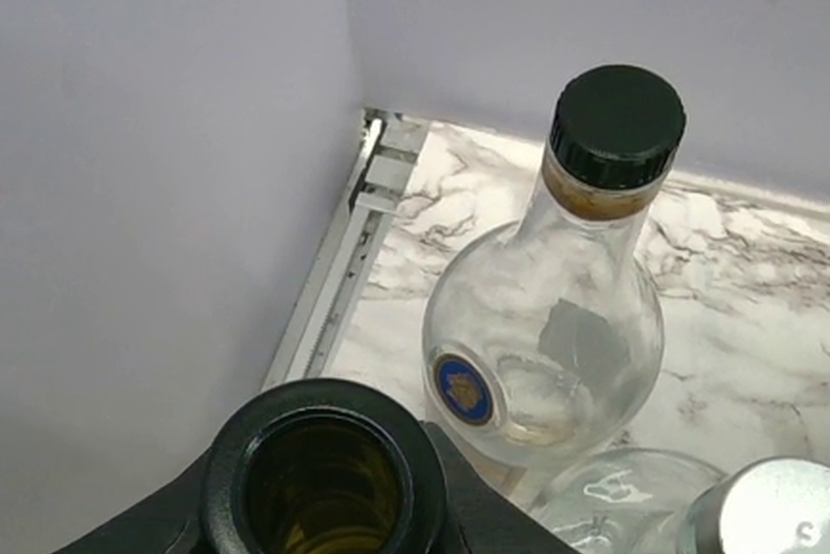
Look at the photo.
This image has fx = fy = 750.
Query: how far between the bottle located at (542,333) and the black cap located at (619,119)
Use cm.
Result: Approximately 9.0 cm
Query: Does a 5 cm opening suffice to grasp the black cap located at (619,119) across its width?
Result: Yes
